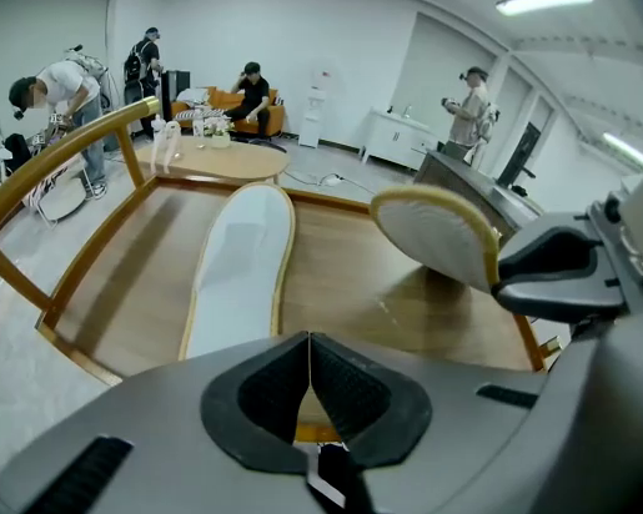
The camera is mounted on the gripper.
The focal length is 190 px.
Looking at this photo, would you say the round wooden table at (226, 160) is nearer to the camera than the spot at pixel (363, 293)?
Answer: No
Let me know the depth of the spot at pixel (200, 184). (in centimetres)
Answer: Approx. 25.4 centimetres
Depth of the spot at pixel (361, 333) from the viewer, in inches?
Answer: Approx. 7.2 inches
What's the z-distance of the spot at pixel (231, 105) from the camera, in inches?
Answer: Approx. 85.1 inches
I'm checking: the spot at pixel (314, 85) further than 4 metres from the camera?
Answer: No
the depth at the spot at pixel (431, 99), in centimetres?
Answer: Approx. 213.8 centimetres
